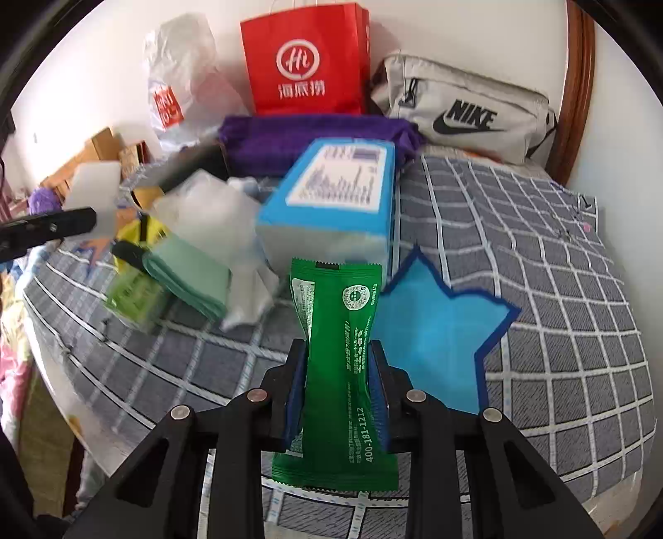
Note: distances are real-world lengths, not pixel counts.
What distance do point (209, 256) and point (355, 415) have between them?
0.149 m

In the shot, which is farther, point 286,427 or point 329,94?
point 329,94

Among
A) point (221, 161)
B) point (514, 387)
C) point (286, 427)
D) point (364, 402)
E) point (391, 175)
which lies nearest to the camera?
point (286, 427)

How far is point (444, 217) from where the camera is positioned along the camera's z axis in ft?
0.787

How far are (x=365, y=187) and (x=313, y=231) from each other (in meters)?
0.056

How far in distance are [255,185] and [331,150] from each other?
0.094 meters

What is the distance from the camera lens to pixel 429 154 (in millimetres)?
359

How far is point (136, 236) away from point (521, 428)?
0.377 m

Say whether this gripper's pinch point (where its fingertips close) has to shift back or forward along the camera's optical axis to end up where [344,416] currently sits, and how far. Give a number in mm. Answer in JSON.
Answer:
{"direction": "back", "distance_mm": 33}

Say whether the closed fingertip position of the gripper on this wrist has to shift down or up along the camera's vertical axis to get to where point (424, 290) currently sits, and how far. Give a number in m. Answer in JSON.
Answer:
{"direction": "up", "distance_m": 0.030}

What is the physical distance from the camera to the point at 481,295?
0.167 m

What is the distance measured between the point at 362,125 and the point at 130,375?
487 mm

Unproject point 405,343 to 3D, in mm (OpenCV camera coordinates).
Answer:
(43, 39, 155)

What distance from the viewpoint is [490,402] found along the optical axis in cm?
12.3

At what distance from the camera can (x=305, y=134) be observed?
407 millimetres

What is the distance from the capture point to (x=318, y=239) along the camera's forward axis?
16.0 centimetres

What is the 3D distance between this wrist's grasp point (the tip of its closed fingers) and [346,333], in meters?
0.015

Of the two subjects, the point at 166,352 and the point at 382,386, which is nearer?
the point at 382,386

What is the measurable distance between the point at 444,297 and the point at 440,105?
0.367 meters

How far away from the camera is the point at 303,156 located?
220 mm

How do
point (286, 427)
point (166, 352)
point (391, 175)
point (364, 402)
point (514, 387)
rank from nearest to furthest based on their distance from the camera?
point (286, 427) → point (364, 402) → point (514, 387) → point (166, 352) → point (391, 175)

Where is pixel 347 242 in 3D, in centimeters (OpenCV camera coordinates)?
(0.7, -2.4, 15.7)

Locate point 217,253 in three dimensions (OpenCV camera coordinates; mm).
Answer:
(-91, -22, 179)

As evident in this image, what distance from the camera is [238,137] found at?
16.25 inches

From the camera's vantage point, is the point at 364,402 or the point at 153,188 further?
the point at 153,188

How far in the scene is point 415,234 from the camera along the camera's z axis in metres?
0.227

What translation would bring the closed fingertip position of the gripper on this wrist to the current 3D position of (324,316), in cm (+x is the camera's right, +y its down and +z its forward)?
(-0.7, -2.0, -0.4)
